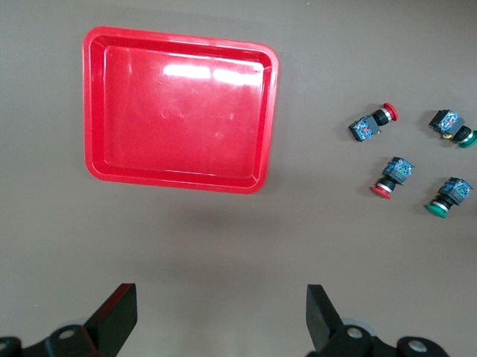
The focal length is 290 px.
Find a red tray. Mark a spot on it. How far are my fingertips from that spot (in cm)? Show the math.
Where the fingertips would meet: at (222, 290), depth ≈ 16.4 cm
Red tray: at (179, 108), depth ≈ 53.0 cm
Forward = object depth - fingertip depth = 53.0 - 16.4 = 36.6 cm
Right of the fingertips ≈ -10.3 cm
Down from the fingertips ≈ -19.6 cm
Straight-line distance = √(forward² + right² + down²) = √(36.6² + (-10.3)² + (-19.6)²) = 42.8 cm
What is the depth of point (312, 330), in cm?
13.7
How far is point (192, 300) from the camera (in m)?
0.621
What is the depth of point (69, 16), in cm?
49.2
